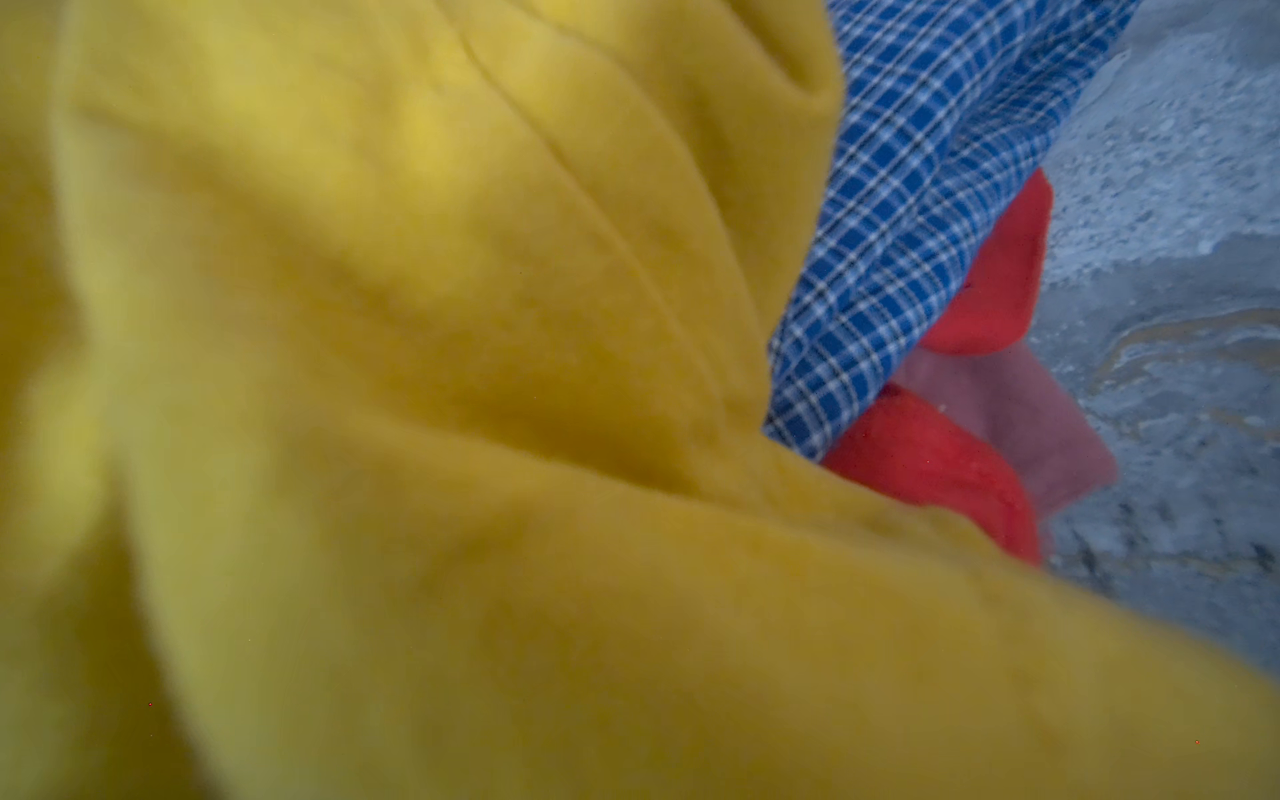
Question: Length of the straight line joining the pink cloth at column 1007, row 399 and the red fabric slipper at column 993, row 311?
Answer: About 28 millimeters.

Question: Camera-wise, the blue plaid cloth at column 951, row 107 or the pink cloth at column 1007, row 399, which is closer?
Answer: The blue plaid cloth.

